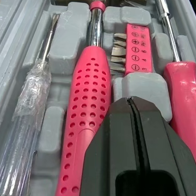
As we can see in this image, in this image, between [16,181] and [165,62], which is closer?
[16,181]

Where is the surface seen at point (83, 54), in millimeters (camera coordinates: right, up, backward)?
(-8, 25, -125)

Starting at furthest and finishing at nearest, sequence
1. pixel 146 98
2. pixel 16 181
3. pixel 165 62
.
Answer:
pixel 165 62 → pixel 146 98 → pixel 16 181

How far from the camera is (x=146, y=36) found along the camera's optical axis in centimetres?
13.6

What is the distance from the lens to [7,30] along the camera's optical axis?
12.9cm

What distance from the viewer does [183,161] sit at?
60mm

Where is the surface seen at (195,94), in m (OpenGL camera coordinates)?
(0.050, 0.001, -0.110)

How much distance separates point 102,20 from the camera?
0.491 ft

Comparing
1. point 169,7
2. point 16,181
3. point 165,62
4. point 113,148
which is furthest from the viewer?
point 169,7

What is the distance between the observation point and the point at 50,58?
12.2 centimetres

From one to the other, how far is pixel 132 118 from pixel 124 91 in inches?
1.48

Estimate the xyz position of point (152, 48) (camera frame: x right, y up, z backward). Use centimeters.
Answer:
(3.6, 3.3, -14.2)

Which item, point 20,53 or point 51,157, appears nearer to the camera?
point 51,157

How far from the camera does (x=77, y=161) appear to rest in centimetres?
8.9

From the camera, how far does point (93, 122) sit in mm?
99

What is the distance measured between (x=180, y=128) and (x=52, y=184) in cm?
6.2

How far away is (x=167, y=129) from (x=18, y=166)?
0.197 feet

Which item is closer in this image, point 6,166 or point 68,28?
point 6,166

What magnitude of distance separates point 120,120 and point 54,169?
0.039m

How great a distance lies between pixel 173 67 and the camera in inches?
4.87

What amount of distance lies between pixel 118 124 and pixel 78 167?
2.7 cm

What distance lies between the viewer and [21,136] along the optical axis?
0.097 metres

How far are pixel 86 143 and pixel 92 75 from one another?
0.121ft
